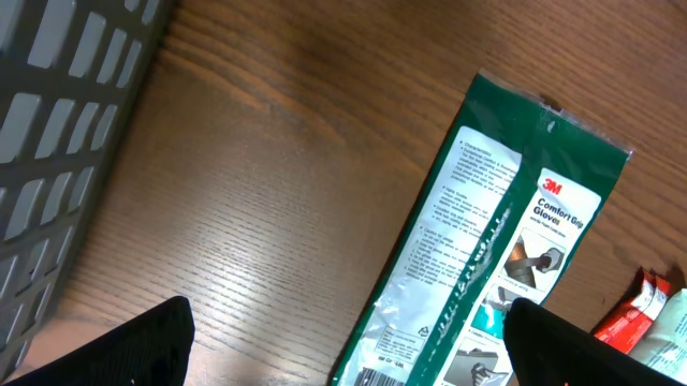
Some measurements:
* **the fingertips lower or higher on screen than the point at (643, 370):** higher
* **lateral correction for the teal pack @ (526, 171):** right
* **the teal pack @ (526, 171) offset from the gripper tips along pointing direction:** 17 cm
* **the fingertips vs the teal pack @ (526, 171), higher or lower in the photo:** lower
